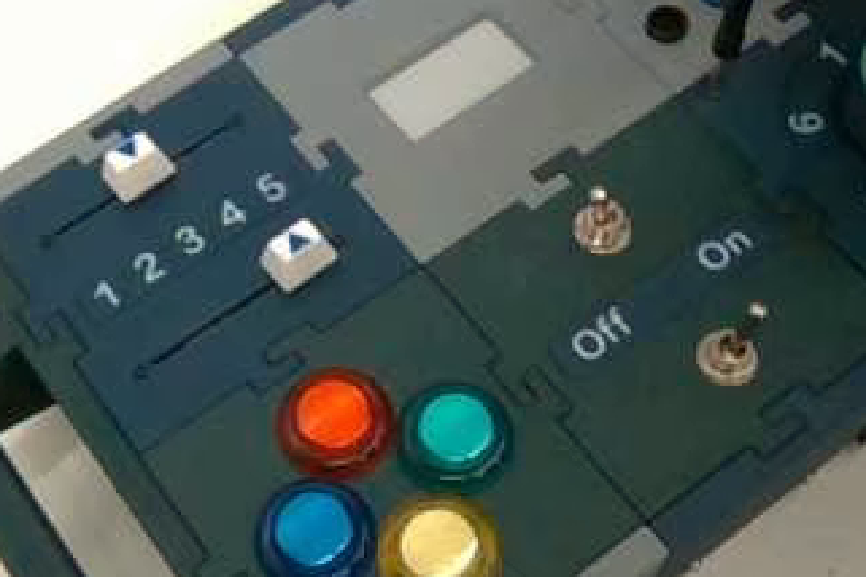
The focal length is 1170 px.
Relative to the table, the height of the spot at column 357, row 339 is 86 mm.
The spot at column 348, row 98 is 85 mm above the table.
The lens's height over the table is 388 mm.
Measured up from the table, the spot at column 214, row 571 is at 87 mm.
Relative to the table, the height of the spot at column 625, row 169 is 85 mm.
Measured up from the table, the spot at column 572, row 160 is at 85 mm.
